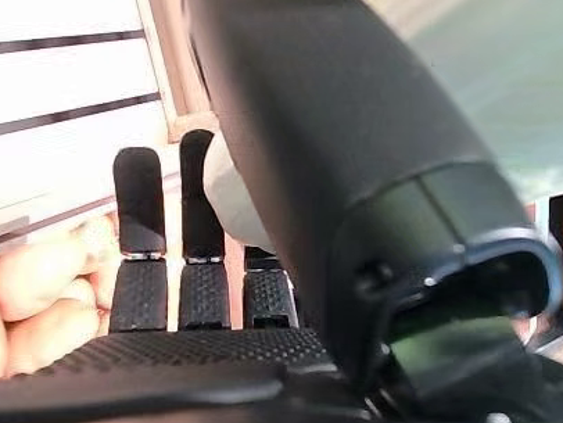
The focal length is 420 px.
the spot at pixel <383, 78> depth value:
0.065m.
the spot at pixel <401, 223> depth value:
0.055m.
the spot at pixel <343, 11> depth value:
0.072m.
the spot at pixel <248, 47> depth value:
0.073m.
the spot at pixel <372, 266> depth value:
0.056m.
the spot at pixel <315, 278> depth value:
0.063m.
